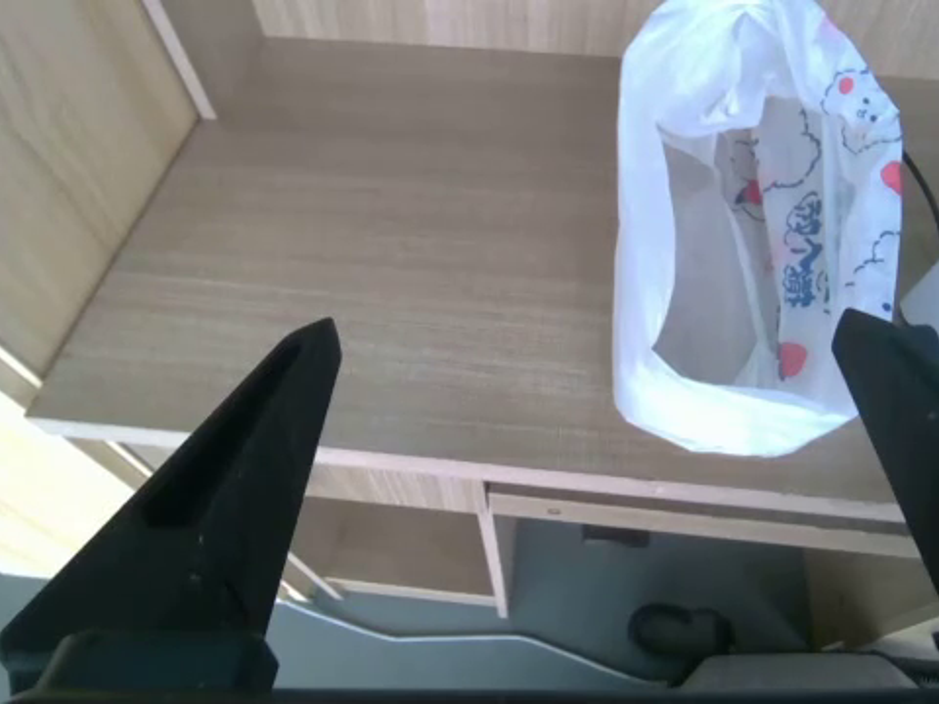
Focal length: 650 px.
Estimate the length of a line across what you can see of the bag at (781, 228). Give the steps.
Actual span ≈ 17.9 cm
Edges: (618, 225), (900, 231)
Span in pixels = sqrt((900 - 618)^2 + (231 - 225)^2) = 282 px
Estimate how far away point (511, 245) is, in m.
0.529
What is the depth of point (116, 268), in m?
0.513
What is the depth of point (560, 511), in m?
0.535
